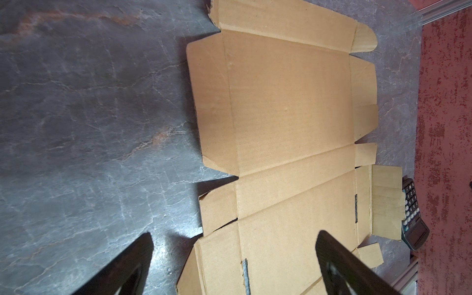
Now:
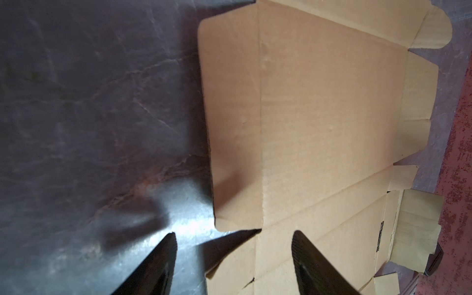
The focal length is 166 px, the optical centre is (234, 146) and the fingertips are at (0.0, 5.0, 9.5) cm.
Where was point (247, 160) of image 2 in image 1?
[222, 124]
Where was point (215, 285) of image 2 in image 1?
[205, 208]
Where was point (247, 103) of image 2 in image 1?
[219, 89]
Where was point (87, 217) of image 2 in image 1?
[128, 153]
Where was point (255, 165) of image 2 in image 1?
[228, 129]
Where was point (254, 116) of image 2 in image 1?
[225, 97]
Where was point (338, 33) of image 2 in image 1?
[281, 45]
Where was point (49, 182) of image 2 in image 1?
[110, 129]
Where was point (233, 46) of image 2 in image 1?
[207, 56]
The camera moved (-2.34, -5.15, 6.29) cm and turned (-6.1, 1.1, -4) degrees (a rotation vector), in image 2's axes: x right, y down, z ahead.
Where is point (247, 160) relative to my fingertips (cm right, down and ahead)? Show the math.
Match in image 1: (222, 124)
Lens distortion: small
Without the rotation = (222, 124) rotated by (6.1, -1.1, 4) degrees = (221, 105)
Disparity in y = 105 - 160 = -55 px
Pixels from centre = 105 - 146 = -41 px
Depth = (focal length × move down - pixels from centre × move ahead) / disparity = (166 × (-5.15) - (-41) × 6.29) / (-55) = (-854.9 - (-257.89)) / (-55) = -597.01 / (-55) = 10.9 cm
Right of the camera = (x - centre x) × depth / focal length = (247 - 234) × 10.9 / 166 = 0.9 cm
Down from the camera = (y - centre y) × depth / focal length = (160 - 146) × 10.9 / 166 = 0.9 cm
Offset = (right, down, depth) - fingertips = (0.9, 0.9, 10.9) - (0.0, 5.0, 9.5) = (0.9, -4.1, 1.4) cm
Would the fingertips close on that exact spot? no
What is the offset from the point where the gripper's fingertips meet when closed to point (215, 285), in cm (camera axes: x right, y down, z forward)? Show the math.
Match in image 1: (205, 208)
Lens distortion: small
Without the rotation = (205, 208) rotated by (6.1, -1.1, 4) degrees = (199, 187)
Disparity in y = 187 - 285 = -98 px
Pixels from centre = 187 - 146 = 41 px
Depth = (focal length × move down - pixels from centre × move ahead) / disparity = (166 × (-5.15) - 41 × 6.29) / (-98) = (-854.9 - 257.89) / (-98) = -1112.79 / (-98) = 11.4 cm
Right of the camera ≈ -1.2 cm
Down from the camera ≈ 9.0 cm
Offset = (right, down, depth) - fingertips = (-1.2, 9.0, 11.4) - (0.0, 5.0, 9.5) = (-1.2, 4.0, 1.9) cm
Would the fingertips close on that exact spot? no
